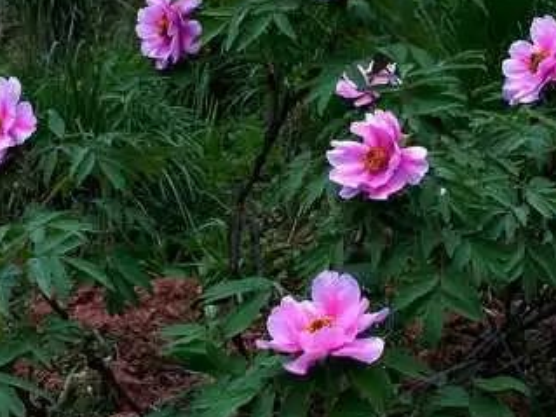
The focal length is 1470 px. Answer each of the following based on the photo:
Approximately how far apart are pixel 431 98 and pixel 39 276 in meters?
0.66

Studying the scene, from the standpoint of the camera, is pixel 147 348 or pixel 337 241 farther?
pixel 147 348

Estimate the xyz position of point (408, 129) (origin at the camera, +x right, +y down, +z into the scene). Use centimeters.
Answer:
(20, -12, 223)

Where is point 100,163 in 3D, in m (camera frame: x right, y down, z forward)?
(-0.29, -0.07, 2.47)

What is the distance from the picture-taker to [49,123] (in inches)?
99.3

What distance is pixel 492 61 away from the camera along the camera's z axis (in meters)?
4.07

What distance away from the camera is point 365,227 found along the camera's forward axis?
2161mm

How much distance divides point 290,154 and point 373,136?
6.11ft

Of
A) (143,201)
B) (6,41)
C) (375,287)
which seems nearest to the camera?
(375,287)

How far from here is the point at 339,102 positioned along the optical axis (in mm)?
2392

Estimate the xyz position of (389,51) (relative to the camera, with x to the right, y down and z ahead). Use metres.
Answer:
(0.18, -0.25, 2.36)

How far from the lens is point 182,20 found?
2.55m

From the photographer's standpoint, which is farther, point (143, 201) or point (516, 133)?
point (143, 201)

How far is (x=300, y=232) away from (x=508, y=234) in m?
1.60

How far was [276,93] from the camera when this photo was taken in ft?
8.43

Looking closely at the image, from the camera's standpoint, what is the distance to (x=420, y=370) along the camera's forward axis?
2.08m

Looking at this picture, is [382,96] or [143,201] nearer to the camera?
[382,96]

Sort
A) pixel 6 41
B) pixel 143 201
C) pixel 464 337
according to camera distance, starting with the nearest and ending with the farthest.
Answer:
pixel 464 337, pixel 143 201, pixel 6 41

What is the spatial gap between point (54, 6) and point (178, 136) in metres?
1.42

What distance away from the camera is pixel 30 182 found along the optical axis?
301 cm

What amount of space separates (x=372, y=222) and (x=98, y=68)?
268cm

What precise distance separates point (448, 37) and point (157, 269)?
1.11 m

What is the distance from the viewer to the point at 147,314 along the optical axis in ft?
12.2
